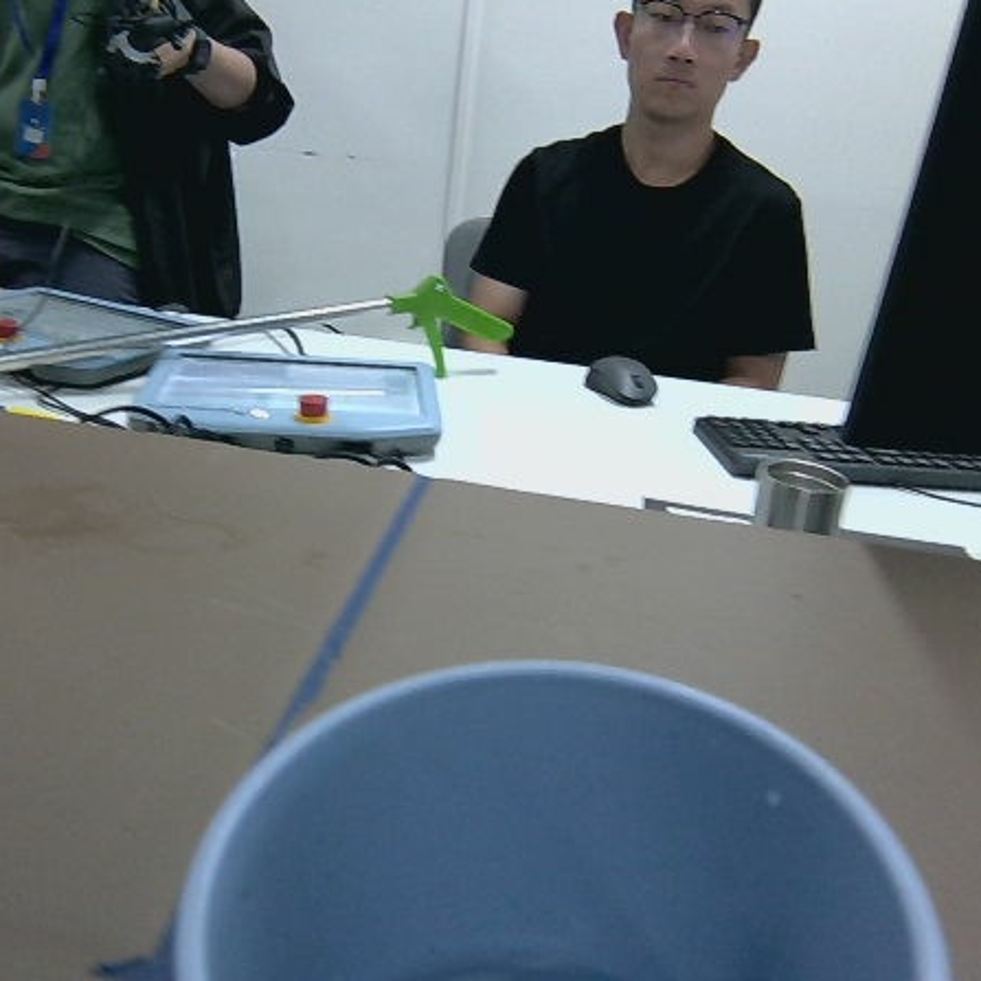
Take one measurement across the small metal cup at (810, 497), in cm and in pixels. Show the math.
Real size ≈ 5.2 cm
Opposite edges: (758, 489), (842, 503)
Size in the image = √((842 − 758)² + (503 − 489)²) = 85 px
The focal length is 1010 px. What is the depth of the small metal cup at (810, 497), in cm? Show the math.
Distance = focal length × real size / size in the image = 1010 × 5.2 / 85 = 61.8 cm
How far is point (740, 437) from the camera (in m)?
1.06
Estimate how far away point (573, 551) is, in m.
0.58
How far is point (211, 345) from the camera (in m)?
1.17
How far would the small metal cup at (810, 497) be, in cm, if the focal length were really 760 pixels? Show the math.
Distance = focal length × real size / size in the image = 760 × 5.2 / 85 = 46.5 cm
